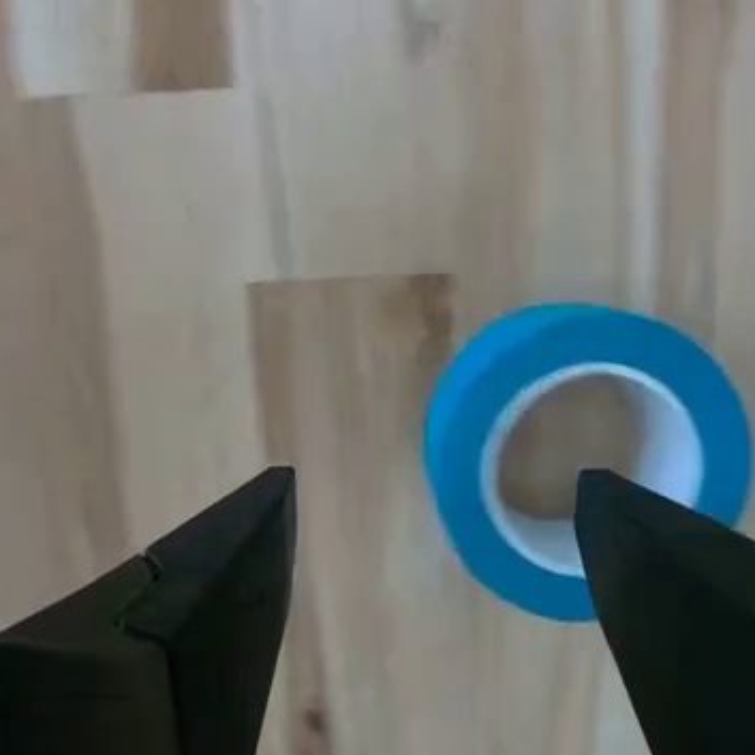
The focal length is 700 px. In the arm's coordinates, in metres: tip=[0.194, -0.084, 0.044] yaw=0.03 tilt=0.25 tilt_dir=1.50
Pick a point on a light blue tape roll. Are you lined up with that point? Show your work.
Light blue tape roll: pixel (548, 345)
Going straight down, the gripper lands at: (423, 474)
Offset right in the image ≈ 0.024 m
Offset up in the image ≈ 0.025 m
Image right, in the arm's axes = (cos(yaw), sin(yaw)) = (cos(0.03), sin(0.03)) = (1.000, 0.030)
Image up, in the arm's axes = (-sin(yaw), cos(yaw)) = (-0.030, 1.000)
Move = offset right × image right + offset up × image up = 0.024 × (1.000, 0.030) + 0.025 × (-0.030, 1.000) = (0.023, 0.026) m
New position = tip + move = (0.194, -0.084) + (0.023, 0.026) = (0.217, -0.058) m
Length of the move = √(0.023² + 0.026²) = 0.035 m
Lined up (within 0.02 m)? 0.035 ≥ 0.02, so no
